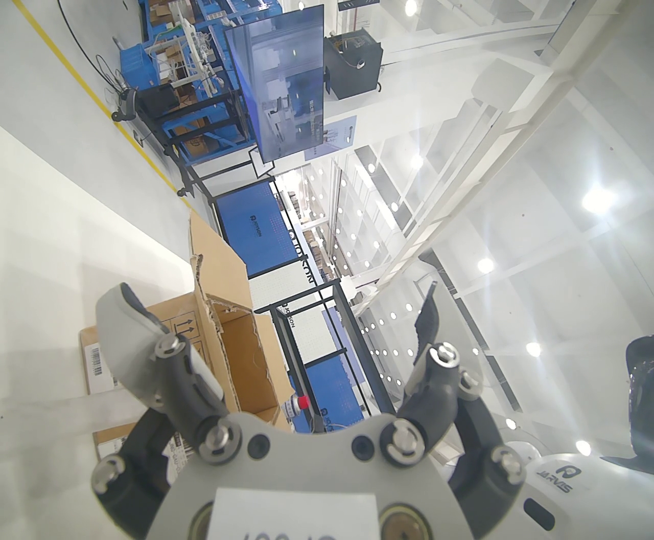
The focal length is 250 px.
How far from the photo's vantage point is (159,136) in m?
2.359

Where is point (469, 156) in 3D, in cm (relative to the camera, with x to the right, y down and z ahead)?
(272.9, -203.9, 410.7)

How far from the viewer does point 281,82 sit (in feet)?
7.276

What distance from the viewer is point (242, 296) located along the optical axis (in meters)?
0.521

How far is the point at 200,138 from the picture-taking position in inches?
117.07

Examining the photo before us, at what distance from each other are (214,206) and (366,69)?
291.8 cm

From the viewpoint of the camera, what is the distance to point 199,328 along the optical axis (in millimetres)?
295

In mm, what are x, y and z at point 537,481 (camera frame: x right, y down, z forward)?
(358, 329, 344)

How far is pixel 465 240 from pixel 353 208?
2550 mm

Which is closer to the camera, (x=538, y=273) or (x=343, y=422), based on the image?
(x=343, y=422)

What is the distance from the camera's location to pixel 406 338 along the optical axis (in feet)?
20.046

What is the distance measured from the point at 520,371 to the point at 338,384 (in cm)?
394.9

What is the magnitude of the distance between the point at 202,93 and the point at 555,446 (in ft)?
24.894

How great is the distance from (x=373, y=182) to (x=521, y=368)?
4.730m

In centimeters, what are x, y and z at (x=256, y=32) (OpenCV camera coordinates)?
(-42.8, -186.0, 176.9)

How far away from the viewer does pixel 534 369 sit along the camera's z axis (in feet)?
13.919

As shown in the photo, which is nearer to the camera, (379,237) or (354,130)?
(354,130)

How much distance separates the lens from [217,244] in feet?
1.405

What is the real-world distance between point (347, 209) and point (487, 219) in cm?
293.2

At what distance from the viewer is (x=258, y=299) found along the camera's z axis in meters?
3.506

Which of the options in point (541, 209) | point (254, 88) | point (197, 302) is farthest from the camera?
point (541, 209)

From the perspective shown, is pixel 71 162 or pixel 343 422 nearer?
pixel 71 162

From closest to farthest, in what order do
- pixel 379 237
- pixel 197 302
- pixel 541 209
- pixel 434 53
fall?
1. pixel 197 302
2. pixel 434 53
3. pixel 541 209
4. pixel 379 237
